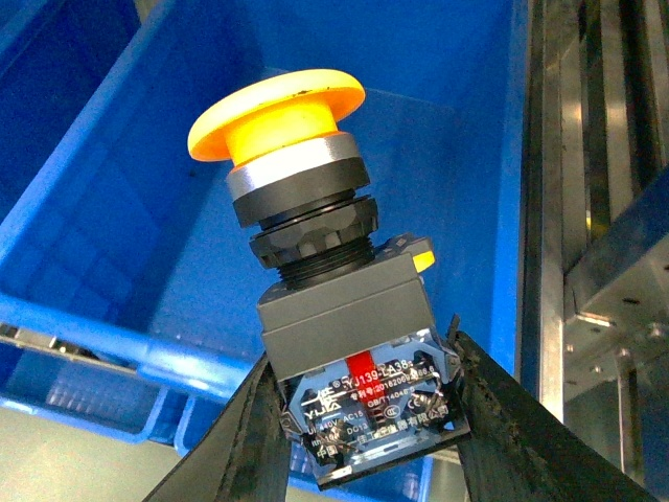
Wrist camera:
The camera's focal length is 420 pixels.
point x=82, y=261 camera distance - 32 centimeters
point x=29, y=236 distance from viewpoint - 27 centimeters
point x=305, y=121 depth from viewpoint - 8 centimeters
